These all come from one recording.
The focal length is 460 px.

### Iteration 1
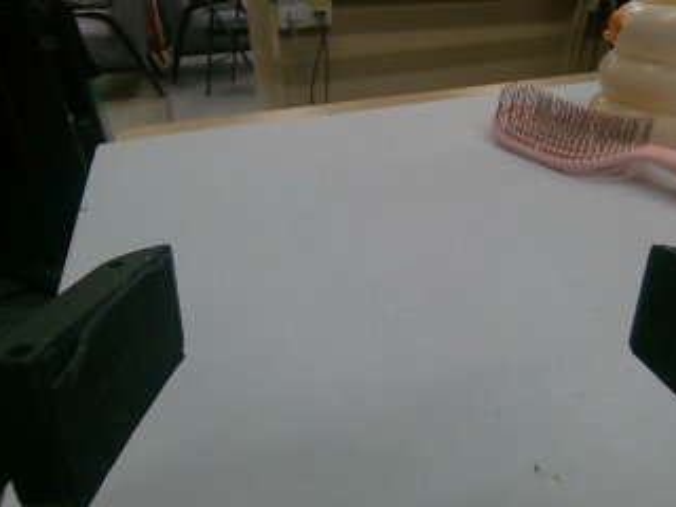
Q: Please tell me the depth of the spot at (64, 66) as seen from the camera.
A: 127.3 centimetres.
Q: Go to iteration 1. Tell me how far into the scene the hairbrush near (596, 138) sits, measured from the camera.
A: 33.3 centimetres.
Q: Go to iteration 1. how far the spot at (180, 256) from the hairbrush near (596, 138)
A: 30.3 centimetres.

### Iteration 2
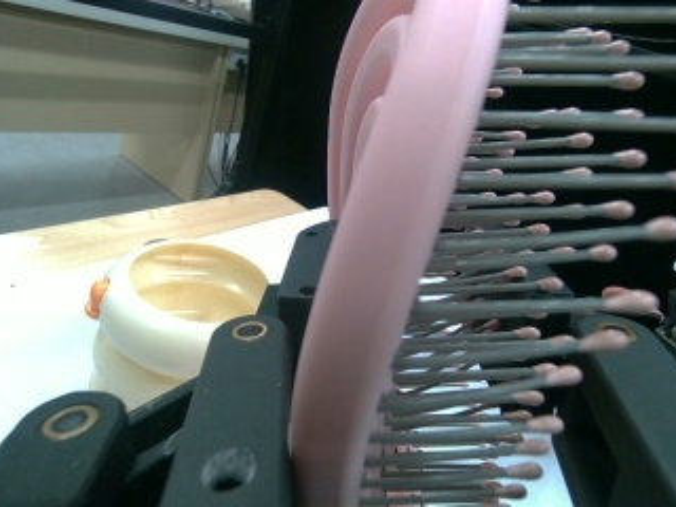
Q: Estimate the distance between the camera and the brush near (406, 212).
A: 4.9 centimetres.

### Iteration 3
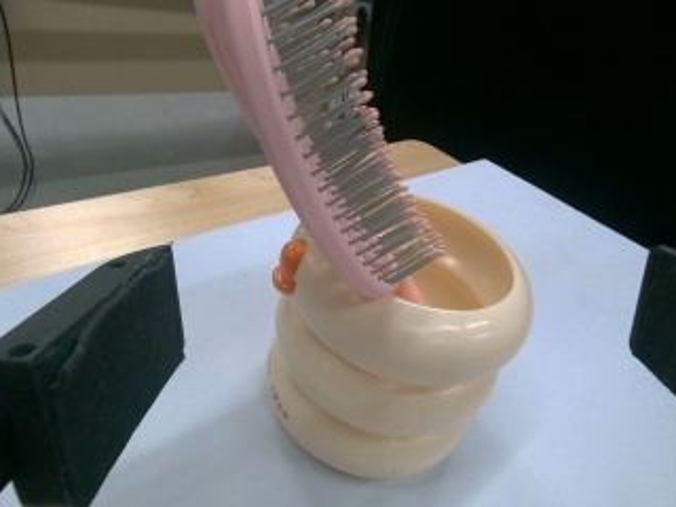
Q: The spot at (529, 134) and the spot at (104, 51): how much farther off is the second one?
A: 26.6 centimetres.
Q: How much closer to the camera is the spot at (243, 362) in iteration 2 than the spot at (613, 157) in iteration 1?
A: 23.9 centimetres.
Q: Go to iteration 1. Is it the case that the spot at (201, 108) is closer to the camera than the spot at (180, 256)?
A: No.
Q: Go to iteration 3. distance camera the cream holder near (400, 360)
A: 15.6 centimetres.
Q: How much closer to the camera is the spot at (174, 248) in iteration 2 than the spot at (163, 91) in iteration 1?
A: 290.8 centimetres.
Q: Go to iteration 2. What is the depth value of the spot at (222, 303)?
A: 28.4 centimetres.
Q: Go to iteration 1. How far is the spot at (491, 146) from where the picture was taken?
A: 36.5 centimetres.
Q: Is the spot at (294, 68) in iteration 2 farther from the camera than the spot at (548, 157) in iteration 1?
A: Yes.
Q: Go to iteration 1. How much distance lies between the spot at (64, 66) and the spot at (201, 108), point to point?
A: 164.1 centimetres.
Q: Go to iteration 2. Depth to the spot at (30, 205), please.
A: 162.6 centimetres.
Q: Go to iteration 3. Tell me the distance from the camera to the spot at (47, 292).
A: 25.6 centimetres.
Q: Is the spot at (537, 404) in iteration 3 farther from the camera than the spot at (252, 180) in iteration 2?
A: No.
